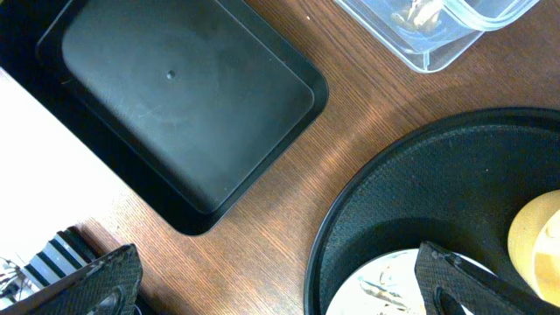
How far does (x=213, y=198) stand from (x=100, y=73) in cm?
17.1

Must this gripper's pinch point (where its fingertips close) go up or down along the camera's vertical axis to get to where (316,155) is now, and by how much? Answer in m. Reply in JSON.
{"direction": "up", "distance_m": 0.036}

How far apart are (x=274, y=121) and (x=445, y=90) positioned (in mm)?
165

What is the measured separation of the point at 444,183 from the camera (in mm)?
272

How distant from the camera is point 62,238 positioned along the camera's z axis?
0.955 ft

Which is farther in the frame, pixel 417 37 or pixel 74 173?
pixel 74 173

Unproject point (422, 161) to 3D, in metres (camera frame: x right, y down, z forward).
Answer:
(0.135, 0.004, 0.271)

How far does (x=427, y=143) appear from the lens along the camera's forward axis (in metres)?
0.268

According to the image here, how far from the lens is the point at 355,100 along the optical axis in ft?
0.896

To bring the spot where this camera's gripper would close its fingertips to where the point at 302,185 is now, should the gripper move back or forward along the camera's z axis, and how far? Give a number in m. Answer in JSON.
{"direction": "forward", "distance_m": 0.189}

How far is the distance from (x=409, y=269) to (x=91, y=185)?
13.32 inches

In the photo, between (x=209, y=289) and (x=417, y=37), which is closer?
(x=417, y=37)

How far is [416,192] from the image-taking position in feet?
0.900

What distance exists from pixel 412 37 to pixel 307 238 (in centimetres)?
21.7

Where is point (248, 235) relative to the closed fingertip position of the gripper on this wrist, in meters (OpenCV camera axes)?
(-0.032, 0.047, 0.198)

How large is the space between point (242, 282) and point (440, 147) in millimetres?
240

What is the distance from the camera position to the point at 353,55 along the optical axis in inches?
10.60

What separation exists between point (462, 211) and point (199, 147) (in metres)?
0.265

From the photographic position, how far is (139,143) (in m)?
0.289

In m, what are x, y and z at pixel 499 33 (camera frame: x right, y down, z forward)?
(0.202, -0.114, 0.259)

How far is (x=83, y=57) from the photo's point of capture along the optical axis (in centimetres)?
28.5

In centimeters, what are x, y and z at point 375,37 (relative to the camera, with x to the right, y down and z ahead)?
(8.9, -11.3, 26.5)

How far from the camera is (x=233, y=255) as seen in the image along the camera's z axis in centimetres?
29.7

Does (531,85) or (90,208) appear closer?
(531,85)

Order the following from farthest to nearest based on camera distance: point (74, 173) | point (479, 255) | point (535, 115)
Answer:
1. point (74, 173)
2. point (479, 255)
3. point (535, 115)

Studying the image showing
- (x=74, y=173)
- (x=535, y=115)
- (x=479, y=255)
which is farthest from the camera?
(x=74, y=173)

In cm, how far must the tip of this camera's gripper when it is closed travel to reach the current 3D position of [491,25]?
17.8
